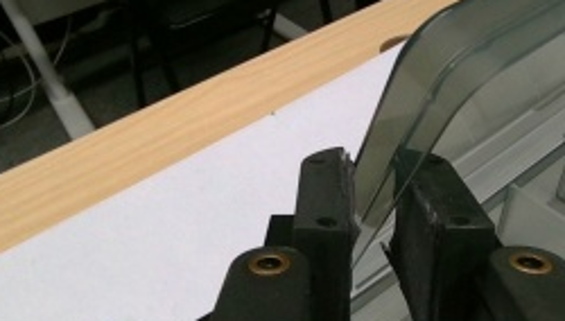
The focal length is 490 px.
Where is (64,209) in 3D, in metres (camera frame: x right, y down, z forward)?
(-0.134, 0.031, 0.319)

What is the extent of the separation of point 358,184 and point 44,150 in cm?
144.2

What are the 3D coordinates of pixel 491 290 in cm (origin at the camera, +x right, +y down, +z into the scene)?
(3.0, 1.9, 6.7)

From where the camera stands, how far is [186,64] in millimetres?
1644

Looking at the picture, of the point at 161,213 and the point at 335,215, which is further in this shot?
the point at 161,213

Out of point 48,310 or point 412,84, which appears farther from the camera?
point 48,310

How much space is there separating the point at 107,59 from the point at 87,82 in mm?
128

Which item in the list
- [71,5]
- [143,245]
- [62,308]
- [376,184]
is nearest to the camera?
[376,184]

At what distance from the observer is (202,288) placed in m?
0.23

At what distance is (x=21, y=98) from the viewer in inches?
62.23

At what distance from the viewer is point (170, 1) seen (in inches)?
40.67

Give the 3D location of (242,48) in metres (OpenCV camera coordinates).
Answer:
(-0.124, -0.368, 1.677)

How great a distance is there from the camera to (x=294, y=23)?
5.573ft

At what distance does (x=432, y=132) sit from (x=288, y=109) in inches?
9.49

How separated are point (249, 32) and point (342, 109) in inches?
58.57

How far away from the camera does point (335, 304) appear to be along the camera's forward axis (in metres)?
0.08

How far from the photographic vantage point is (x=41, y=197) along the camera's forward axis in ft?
1.08

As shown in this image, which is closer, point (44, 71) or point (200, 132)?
point (200, 132)

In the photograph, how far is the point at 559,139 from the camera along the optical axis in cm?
20.5

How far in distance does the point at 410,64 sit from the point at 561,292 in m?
0.05

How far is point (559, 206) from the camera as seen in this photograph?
235 mm

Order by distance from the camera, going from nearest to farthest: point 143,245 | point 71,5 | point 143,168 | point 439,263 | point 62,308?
point 439,263, point 62,308, point 143,245, point 143,168, point 71,5

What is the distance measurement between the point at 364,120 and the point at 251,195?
8.8 centimetres
